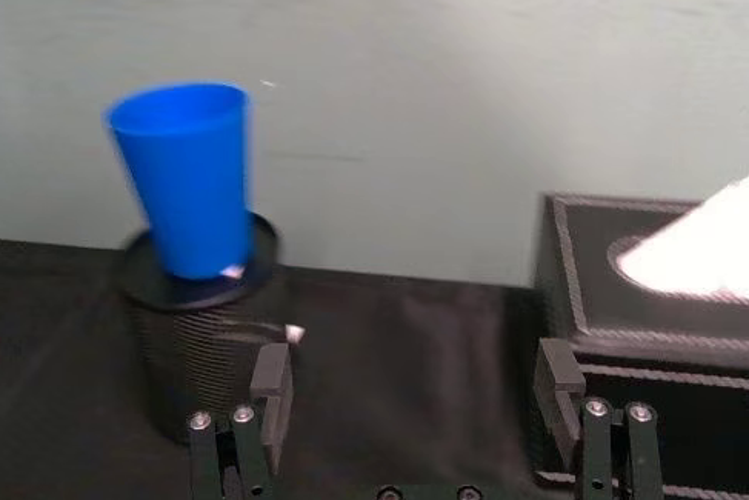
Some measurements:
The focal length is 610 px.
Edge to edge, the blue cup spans 4.8 centimetres.
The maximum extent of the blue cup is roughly 9.3 centimetres.
